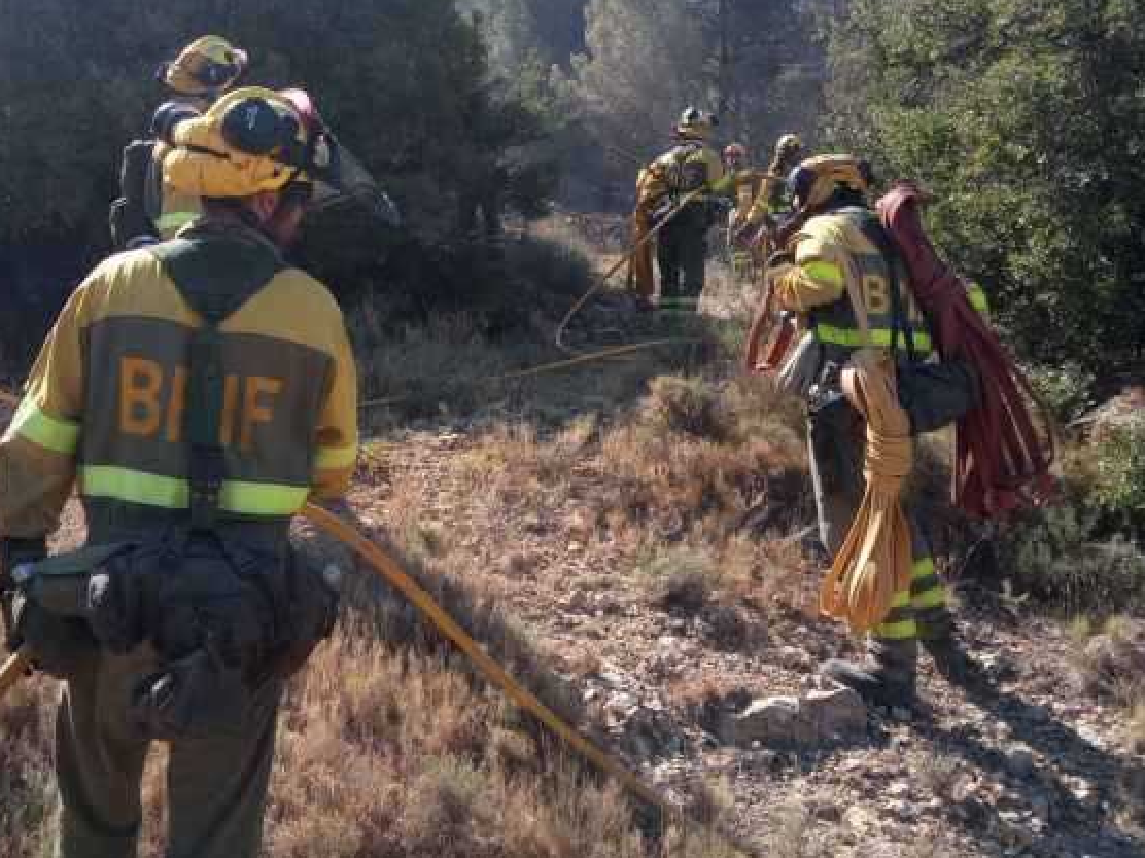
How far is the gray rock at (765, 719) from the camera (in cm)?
477.3
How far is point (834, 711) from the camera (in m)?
4.867
